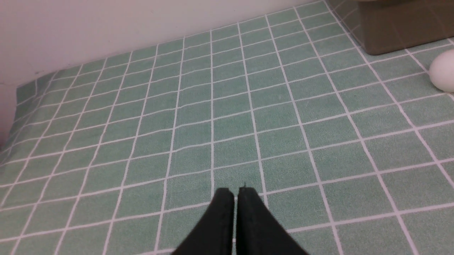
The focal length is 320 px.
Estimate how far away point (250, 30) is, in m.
0.529
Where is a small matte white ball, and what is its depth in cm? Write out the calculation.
Position in the image: (442, 66)
Endpoints: (441, 54), (441, 89)
Apparent size = 89 − 54 = 35 px
Actual size ≈ 3.5 cm
Distance from the camera = focal length × actual size ÷ apparent size = 320 × 3.5 ÷ 35 = 32.0 cm
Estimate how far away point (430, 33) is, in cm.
37.2
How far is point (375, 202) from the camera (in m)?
0.260
